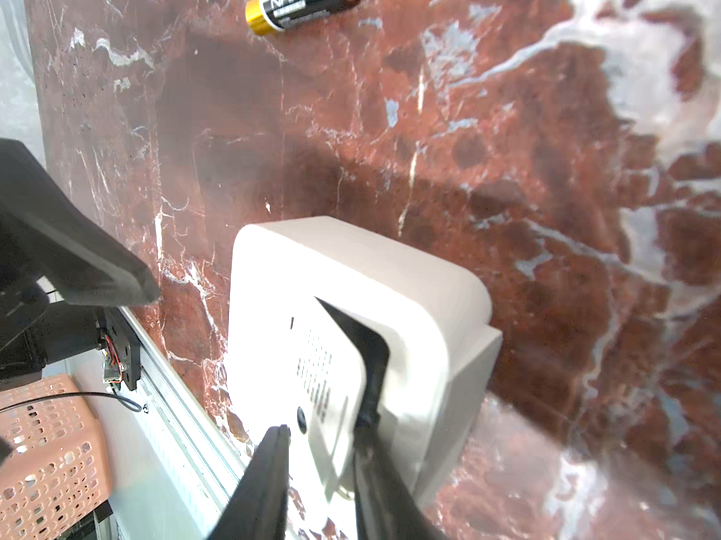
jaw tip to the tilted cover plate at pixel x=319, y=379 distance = 0.016 metres
